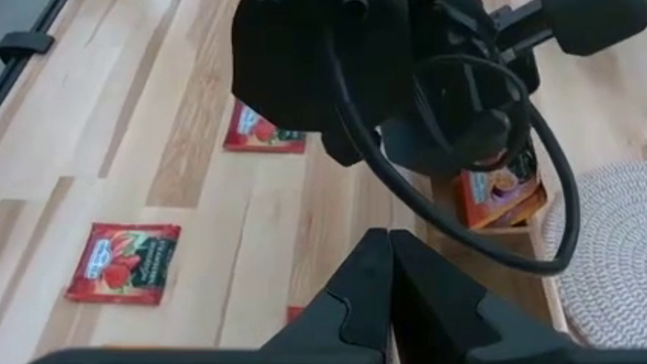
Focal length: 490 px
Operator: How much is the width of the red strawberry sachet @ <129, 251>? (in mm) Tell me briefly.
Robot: Something like 71 millimetres.
